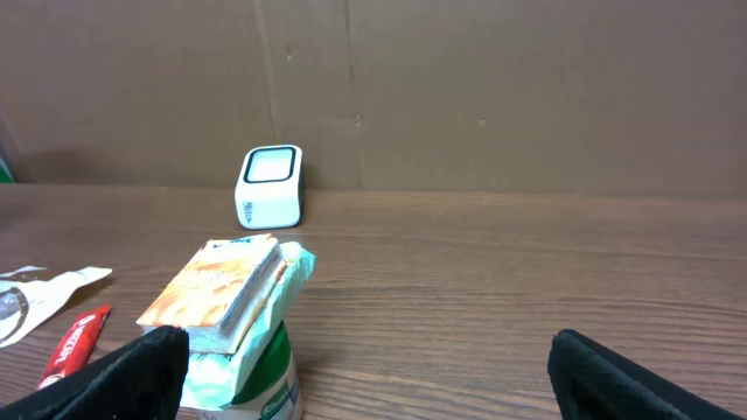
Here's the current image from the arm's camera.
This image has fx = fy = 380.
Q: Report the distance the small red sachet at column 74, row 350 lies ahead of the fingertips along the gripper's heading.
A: Roughly 181 mm ahead of the tips.
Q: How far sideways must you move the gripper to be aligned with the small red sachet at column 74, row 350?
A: My estimate is 268 mm to the left.
